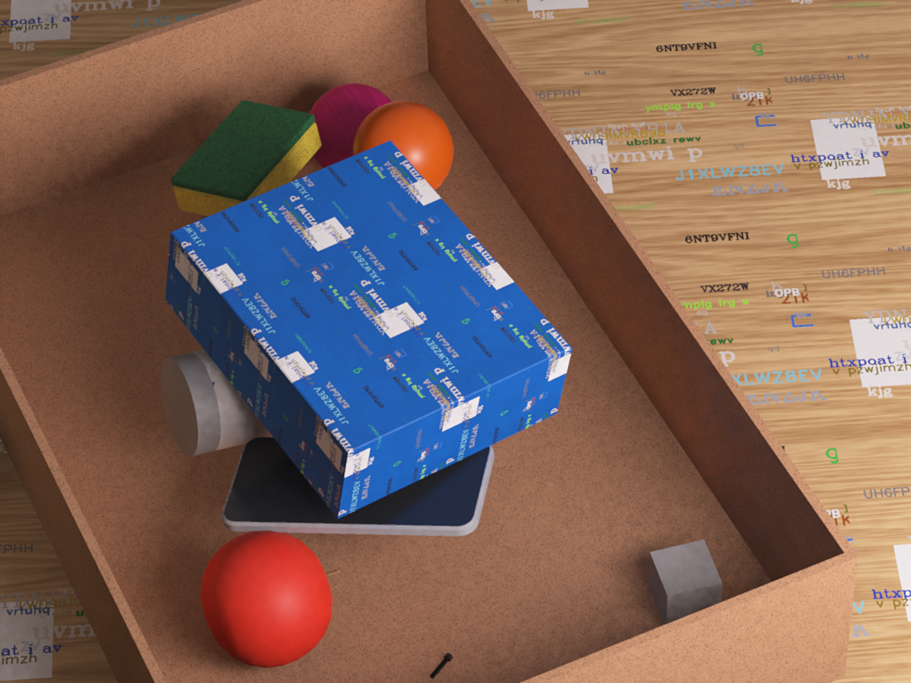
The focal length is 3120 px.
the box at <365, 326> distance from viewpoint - 1.87m
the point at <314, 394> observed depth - 1.84m
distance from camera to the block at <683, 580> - 1.90m
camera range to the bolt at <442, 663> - 1.91m
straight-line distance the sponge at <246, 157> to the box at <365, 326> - 0.23m
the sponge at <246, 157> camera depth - 2.06m
